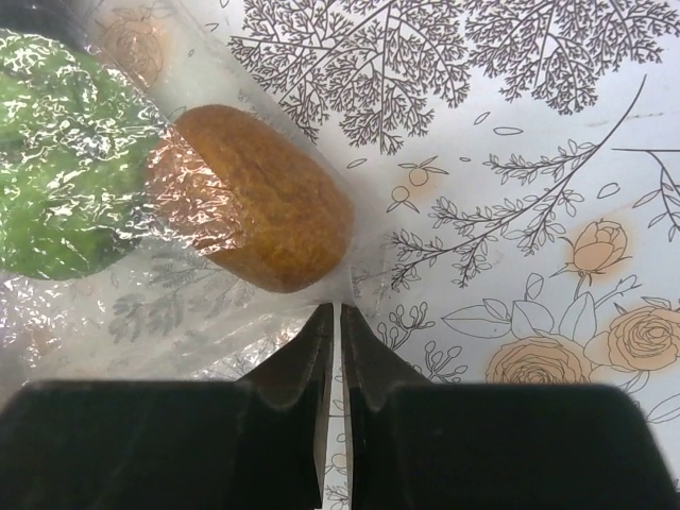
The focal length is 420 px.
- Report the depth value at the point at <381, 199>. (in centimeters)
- 15.5 centimeters.
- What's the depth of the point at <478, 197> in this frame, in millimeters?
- 147 millimeters.
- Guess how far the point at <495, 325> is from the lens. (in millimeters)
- 160 millimeters.
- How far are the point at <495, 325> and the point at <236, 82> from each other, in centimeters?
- 13.4 centimeters.
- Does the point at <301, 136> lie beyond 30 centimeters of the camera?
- No.
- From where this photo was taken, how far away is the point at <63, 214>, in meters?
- 0.130 meters.
